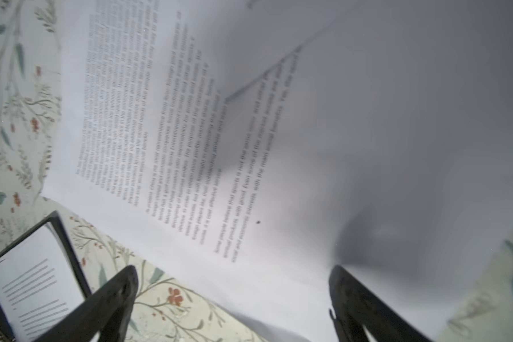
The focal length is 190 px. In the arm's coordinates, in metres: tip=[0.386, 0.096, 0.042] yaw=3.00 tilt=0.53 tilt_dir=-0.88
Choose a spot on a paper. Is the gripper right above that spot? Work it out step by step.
Paper: pixel (31, 279)
Where the gripper would land: (252, 246)
Error right in the picture ~ -0.290 m
Error up in the picture ~ -0.100 m
Picture right, in the arm's axes = (cos(yaw), sin(yaw)) = (cos(3.00), sin(3.00)) = (-0.990, 0.141)
Picture up, in the arm's axes = (-sin(yaw), cos(yaw)) = (-0.141, -0.990)
Move = error right * picture right + error up * picture up = -0.290 * (-0.990, 0.141) + (-0.100) * (-0.141, -0.990) = (0.301, 0.058) m
Target = tip + move = (0.386, 0.096) + (0.301, 0.058) = (0.687, 0.154) m
Length of the move = sqrt(0.301**2 + 0.058**2) = 0.307 m
Lined up (within 0.02 m)? 0.307 >= 0.02, so no
